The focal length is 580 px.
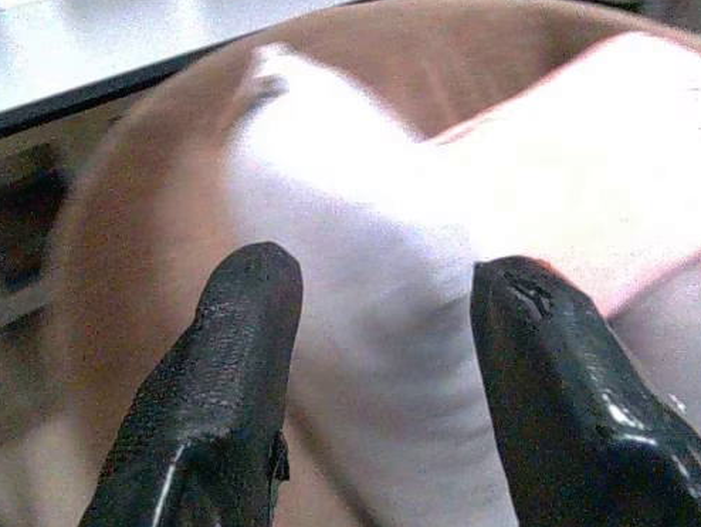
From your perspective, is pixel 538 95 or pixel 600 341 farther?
pixel 538 95

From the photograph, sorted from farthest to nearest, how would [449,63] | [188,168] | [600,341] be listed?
[449,63] → [188,168] → [600,341]

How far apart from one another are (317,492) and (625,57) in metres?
0.51

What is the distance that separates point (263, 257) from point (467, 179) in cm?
47.1

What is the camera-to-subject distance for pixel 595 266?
502 mm

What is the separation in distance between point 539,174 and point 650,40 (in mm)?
243

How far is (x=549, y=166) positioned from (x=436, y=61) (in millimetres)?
232

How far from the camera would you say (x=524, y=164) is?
529 mm

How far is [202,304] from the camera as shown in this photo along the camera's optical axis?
77mm

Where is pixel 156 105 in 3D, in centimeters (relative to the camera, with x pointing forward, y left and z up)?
(51.3, 17.3, 14.1)

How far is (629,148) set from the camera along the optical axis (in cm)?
51.4

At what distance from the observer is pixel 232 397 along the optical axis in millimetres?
63

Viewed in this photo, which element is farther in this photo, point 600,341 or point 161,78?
point 161,78

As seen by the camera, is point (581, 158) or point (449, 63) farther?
point (449, 63)

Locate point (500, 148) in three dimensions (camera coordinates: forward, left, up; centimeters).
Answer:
(54.5, -14.1, 10.8)

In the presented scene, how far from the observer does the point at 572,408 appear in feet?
0.21

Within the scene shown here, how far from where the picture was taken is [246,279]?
8.3cm

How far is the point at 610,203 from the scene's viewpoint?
0.50 m

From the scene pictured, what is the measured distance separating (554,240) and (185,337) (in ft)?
1.55

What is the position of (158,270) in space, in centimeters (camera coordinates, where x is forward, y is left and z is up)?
(39.7, 13.1, -0.5)

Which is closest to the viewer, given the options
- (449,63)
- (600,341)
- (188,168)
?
(600,341)

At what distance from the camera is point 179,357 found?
0.07 metres

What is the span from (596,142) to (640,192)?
2.29 inches
